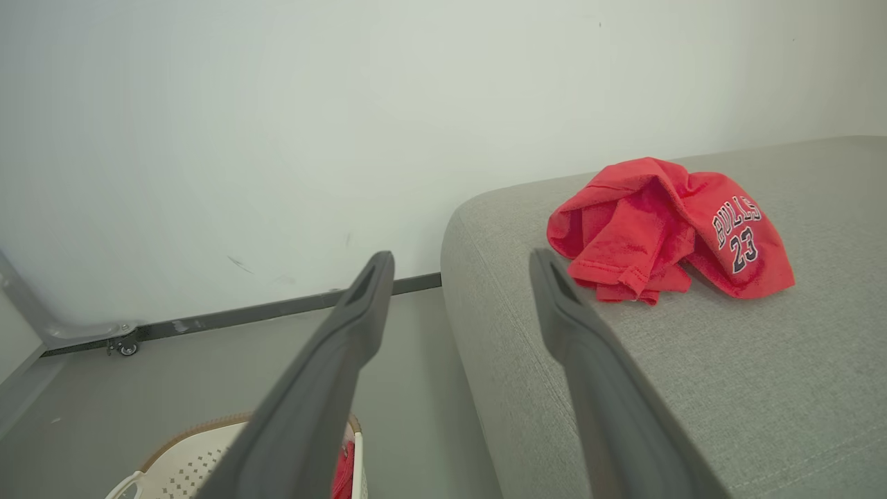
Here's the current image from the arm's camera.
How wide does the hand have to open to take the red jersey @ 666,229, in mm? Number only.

114

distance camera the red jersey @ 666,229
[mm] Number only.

284

